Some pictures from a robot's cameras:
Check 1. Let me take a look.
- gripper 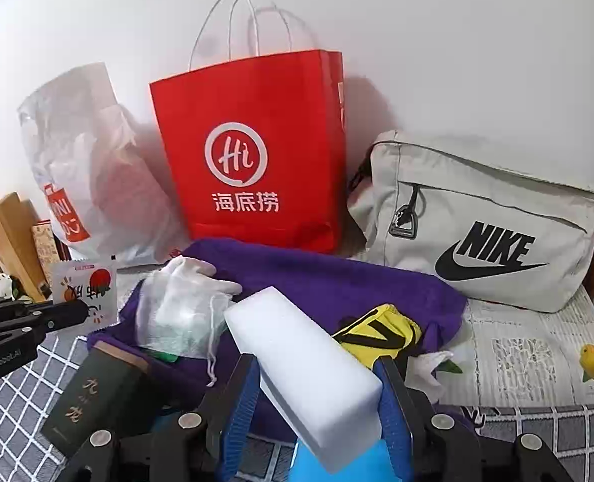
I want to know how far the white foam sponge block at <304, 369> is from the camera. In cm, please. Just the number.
10.5
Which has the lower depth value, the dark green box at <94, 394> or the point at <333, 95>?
dark green box at <94, 394>
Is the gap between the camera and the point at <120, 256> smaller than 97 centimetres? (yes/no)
yes
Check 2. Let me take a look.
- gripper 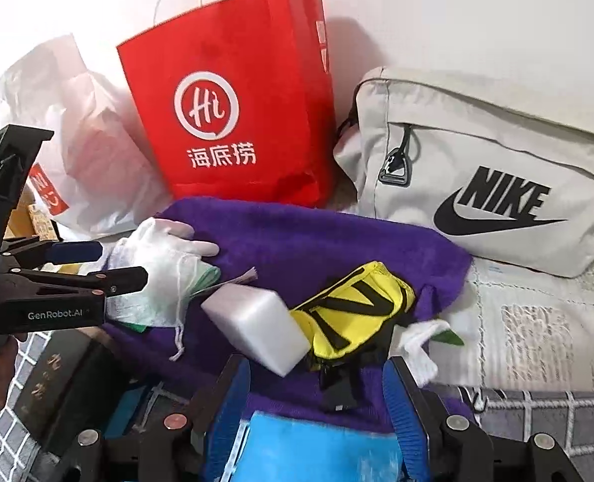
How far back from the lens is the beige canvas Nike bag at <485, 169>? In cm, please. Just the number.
24.5
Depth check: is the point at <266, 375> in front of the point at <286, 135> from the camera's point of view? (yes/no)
yes
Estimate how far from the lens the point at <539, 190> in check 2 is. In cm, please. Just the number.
22.7
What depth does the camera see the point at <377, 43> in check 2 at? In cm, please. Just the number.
33.5
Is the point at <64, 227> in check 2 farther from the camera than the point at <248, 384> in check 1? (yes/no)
yes
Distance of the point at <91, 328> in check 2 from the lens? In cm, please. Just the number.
21.6
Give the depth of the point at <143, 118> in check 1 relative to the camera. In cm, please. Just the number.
49.3
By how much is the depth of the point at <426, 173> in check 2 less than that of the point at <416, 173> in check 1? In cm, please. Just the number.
5.6
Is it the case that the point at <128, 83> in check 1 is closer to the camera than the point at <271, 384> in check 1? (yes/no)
no
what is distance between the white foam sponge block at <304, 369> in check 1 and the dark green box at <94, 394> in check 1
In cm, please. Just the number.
22.2
